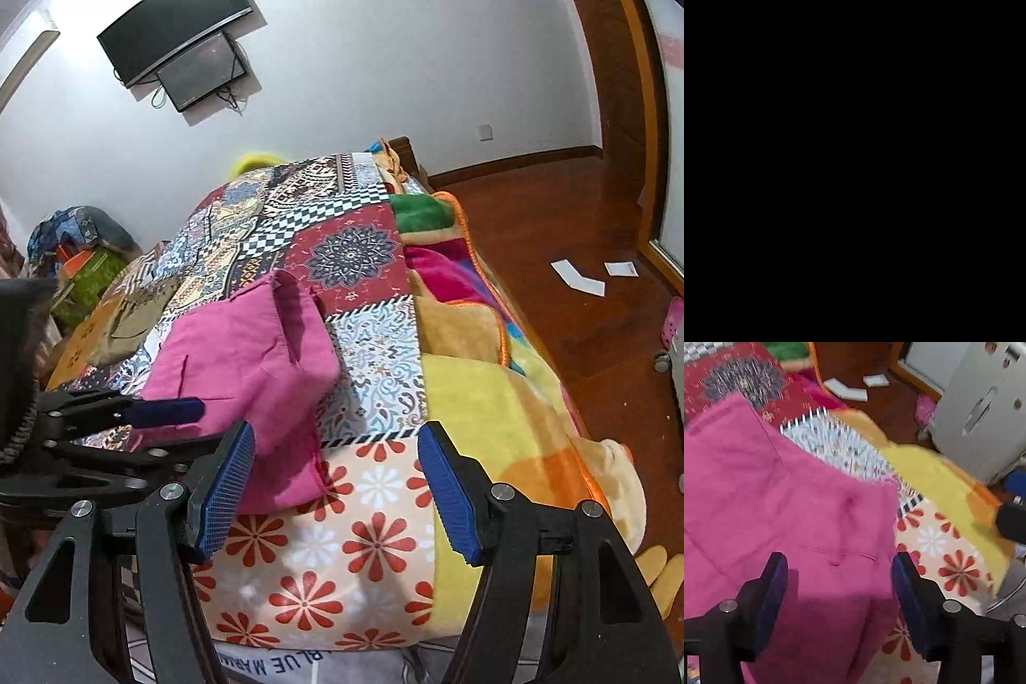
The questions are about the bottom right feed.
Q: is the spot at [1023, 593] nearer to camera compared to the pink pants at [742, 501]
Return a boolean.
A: false
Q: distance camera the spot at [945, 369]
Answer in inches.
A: Somewhere near 40.2 inches.
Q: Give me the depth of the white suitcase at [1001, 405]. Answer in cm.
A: The camera is 61.7 centimetres from the white suitcase at [1001, 405].
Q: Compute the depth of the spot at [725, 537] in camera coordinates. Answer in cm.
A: 13.7 centimetres, roughly.
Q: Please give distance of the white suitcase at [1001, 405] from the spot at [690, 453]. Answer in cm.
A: approx 79.3 centimetres
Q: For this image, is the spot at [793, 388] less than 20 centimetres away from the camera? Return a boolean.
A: false
